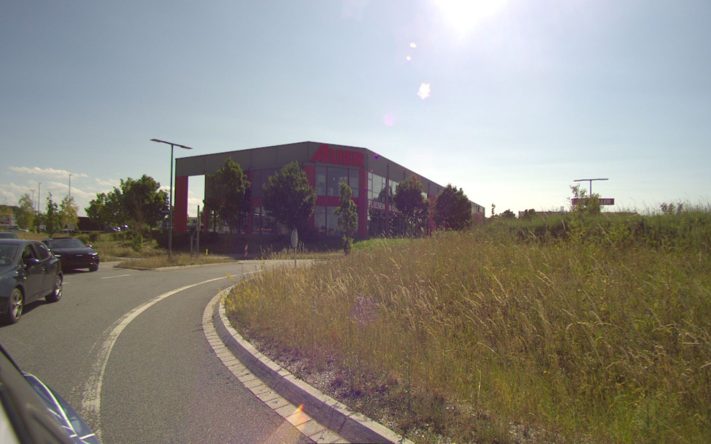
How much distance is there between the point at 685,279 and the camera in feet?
16.0

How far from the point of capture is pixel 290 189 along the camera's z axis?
114 ft

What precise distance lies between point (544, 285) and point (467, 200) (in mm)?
56636

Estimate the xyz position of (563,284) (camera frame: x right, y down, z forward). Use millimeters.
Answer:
(3316, 967, 5728)

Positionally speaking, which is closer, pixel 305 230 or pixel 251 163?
pixel 305 230

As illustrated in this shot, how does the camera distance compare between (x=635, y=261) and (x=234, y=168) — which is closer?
(x=635, y=261)

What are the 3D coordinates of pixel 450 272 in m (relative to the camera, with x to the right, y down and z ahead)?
(1.99, 1.00, 7.35)

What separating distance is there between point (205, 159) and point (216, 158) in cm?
205

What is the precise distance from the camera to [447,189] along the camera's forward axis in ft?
195

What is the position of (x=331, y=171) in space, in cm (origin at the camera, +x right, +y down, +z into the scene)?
(-242, -623, 4793)

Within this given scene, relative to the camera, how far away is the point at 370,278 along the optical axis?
28.0 feet

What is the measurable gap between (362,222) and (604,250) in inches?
1514

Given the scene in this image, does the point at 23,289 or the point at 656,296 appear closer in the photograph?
the point at 656,296

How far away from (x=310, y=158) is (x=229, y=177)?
936 centimetres

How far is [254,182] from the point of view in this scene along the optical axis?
46.1 metres

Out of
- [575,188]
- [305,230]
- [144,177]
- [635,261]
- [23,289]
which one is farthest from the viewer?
[144,177]

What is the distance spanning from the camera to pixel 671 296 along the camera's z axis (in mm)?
4127

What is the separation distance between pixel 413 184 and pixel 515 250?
113ft

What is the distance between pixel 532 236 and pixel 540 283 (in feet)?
12.4

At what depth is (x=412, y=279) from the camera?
293 inches

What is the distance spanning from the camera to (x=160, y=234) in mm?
41846

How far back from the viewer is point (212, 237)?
4149 centimetres

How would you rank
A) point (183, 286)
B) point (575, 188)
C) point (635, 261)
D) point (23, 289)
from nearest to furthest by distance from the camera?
point (635, 261) → point (23, 289) → point (183, 286) → point (575, 188)
